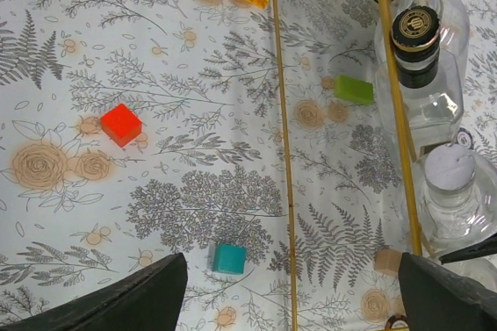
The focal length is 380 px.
Prompt: Were the green cube at pixel x=355, y=89 and the red cube at pixel x=119, y=122 swapped, would the camera then see the green cube at pixel x=355, y=89 to the right or left of the red cube at pixel x=119, y=122?
Response: left

Prompt: Pushing the teal cube at pixel x=227, y=254 in a straight line until it touches the red cube at pixel x=119, y=122: which way does the teal cube at pixel x=227, y=254 travel in the camera's view, right or left?
Response: left

Prompt: Mirror the photo across its vertical centre line. From the teal cube at pixel x=227, y=254, which way is the green cube at pixel x=355, y=89 now, right or left?
Response: left

Prompt: To crop the teal cube at pixel x=227, y=254 out of the photo while keeping the green cube at pixel x=355, y=89, which edge should you trim from: bottom or top?
Response: bottom

